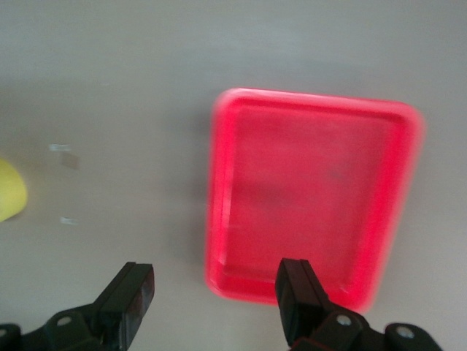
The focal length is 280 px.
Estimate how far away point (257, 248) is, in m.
0.462
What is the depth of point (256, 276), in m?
0.479
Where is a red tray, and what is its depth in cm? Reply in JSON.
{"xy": [226, 190], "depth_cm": 43.4}
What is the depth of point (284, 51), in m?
0.369
